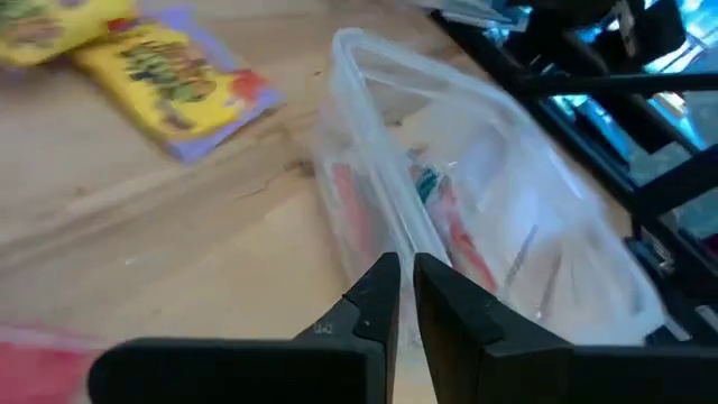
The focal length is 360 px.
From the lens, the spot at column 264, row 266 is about 19.0 cm away.
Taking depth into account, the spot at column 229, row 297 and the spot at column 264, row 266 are 2.5 cm apart.
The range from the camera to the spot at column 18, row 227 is 13.9 cm.
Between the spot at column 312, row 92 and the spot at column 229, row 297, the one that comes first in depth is the spot at column 229, row 297.
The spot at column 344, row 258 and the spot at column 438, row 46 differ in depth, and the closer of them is the spot at column 344, row 258.
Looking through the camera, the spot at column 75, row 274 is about 14.1 cm away.
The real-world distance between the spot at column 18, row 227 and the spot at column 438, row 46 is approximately 49.2 cm.
